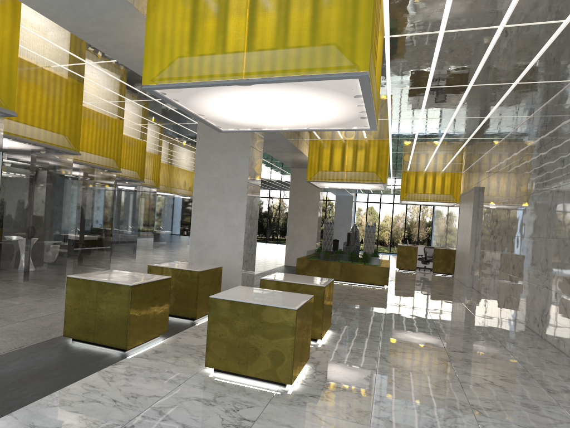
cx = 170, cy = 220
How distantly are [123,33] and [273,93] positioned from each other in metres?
2.97

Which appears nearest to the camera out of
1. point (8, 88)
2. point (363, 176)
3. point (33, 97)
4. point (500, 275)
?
point (8, 88)

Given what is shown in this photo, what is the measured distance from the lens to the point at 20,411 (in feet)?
17.5

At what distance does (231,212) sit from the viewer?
13251mm

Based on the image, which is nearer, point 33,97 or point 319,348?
point 319,348

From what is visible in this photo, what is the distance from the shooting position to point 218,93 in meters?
7.02

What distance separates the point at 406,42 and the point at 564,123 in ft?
16.7

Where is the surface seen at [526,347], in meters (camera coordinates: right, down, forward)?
(7.69, 2.72, 10.25)

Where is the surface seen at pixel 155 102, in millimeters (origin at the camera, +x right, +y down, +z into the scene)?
(-456, -3819, 15337)

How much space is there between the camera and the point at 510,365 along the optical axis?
28.5ft

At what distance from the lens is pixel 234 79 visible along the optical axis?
6.33m

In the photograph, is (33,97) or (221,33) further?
(33,97)

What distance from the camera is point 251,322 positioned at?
6783 millimetres

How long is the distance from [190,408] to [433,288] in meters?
18.0

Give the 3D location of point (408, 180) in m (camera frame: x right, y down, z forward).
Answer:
(14.16, -2.42, 28.16)

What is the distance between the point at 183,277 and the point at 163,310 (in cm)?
179

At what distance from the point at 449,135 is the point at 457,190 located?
461 inches

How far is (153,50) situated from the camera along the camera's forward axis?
686cm

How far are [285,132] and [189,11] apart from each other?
1095 cm

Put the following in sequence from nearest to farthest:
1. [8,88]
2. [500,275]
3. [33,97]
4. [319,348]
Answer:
[8,88] < [319,348] < [33,97] < [500,275]

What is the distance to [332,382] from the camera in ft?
23.2

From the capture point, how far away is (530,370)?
8.47 metres

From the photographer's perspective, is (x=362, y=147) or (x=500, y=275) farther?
(x=362, y=147)
